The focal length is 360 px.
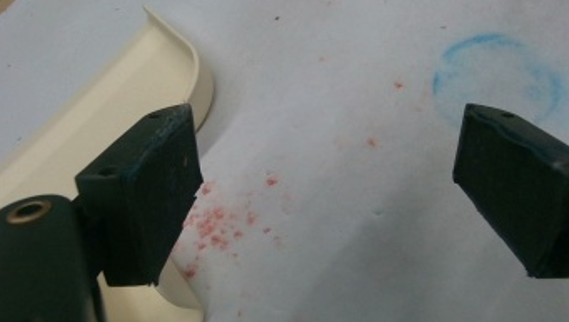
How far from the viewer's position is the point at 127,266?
0.266 ft

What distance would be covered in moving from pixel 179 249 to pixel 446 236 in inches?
4.33

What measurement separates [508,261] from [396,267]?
3.6 centimetres

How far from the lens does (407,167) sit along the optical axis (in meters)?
0.14

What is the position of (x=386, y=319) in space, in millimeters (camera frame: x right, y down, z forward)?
(34, 53, 120)

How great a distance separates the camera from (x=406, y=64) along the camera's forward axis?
6.15 inches

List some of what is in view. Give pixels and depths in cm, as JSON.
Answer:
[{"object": "dustpan", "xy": [79, 125], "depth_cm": 22.3}]

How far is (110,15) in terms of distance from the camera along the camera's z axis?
267 millimetres

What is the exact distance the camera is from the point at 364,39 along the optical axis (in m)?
0.17

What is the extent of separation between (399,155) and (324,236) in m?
0.04

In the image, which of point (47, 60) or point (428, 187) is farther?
point (47, 60)

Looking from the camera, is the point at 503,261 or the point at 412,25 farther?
the point at 412,25

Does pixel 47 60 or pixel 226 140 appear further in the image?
pixel 47 60

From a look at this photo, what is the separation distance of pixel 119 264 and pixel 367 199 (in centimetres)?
8.9

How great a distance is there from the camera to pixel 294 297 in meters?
0.14

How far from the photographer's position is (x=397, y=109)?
14.9cm

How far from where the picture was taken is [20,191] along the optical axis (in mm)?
218

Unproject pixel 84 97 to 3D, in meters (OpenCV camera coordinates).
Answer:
(-0.124, -0.040, 0.232)
